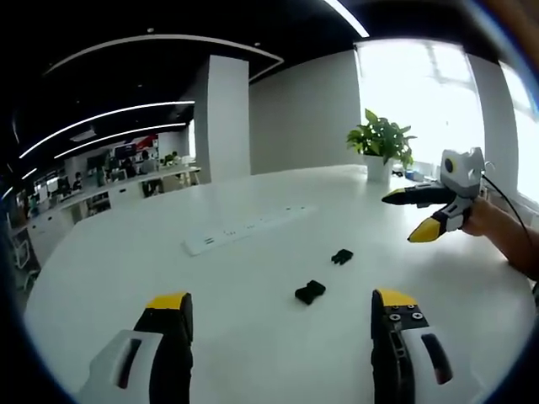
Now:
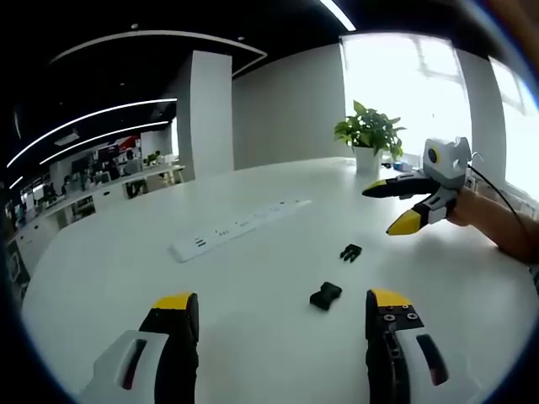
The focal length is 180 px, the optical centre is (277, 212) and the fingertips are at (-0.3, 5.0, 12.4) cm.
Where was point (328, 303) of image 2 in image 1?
[312, 298]
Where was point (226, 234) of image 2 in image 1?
[233, 234]
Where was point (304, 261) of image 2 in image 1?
[300, 262]
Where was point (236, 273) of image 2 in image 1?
[238, 267]
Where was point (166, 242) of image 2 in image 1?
[177, 240]
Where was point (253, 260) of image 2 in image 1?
[254, 258]
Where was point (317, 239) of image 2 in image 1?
[316, 243]
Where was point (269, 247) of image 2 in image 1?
[271, 248]
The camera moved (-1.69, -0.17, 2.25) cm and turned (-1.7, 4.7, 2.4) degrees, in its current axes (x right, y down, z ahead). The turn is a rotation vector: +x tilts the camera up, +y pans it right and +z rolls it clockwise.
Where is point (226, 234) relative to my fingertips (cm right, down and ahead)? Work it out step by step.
Same point in image 1: (233, 234)
Lens distortion: small
Without the rotation = (233, 234) rotated by (1.7, -4.7, -2.4) degrees = (218, 231)
Parallax in x = 218 - 226 = -8 px, too small to triangulate
Depth ≈ 27.9 cm
Right of the camera ≈ -8.3 cm
Down from the camera ≈ 3.6 cm
Offset = (right, down, depth) - fingertips = (-8.3, 3.6, 27.9) - (-0.3, 5.0, 12.4) = (-8.0, -1.4, 15.5) cm
Between the fingers? no
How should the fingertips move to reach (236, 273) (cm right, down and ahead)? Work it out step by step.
Same point in image 1: (238, 267)
Lens distortion: too large to triangulate
Depth ≈ 19.2 cm
Right of the camera ≈ -4.7 cm
Down from the camera ≈ 7.0 cm
Offset = (right, down, depth) - fingertips = (-4.7, 7.0, 19.2) - (-0.3, 5.0, 12.4) = (-4.4, 2.0, 6.8) cm
Between the fingers? no
